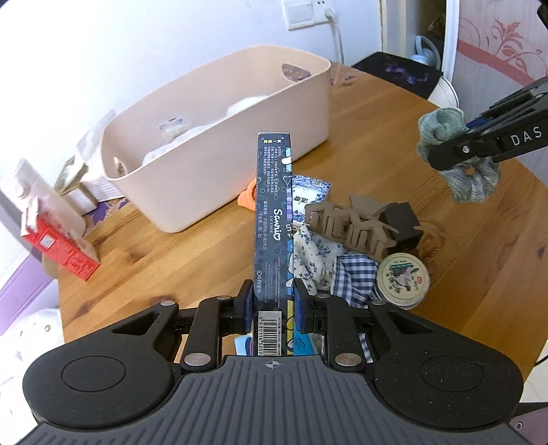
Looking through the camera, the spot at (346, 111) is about 15 in away.
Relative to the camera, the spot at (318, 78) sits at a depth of 10 in.
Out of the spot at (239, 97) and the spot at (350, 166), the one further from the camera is the spot at (239, 97).
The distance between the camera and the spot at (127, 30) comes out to 12 in.
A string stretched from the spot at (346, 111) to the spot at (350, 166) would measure 5 in.
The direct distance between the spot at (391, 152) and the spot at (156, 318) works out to 13 in.
